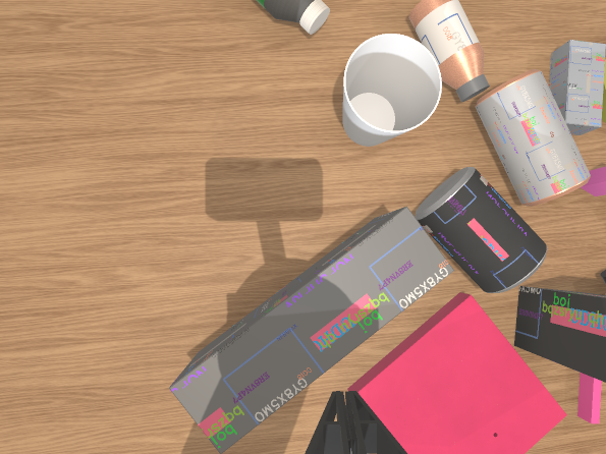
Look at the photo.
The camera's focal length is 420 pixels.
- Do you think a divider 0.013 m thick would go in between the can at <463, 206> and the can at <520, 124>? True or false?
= True
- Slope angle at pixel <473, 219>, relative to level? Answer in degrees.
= 16
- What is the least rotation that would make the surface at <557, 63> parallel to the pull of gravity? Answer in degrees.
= 0
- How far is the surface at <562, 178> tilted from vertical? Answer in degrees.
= 73
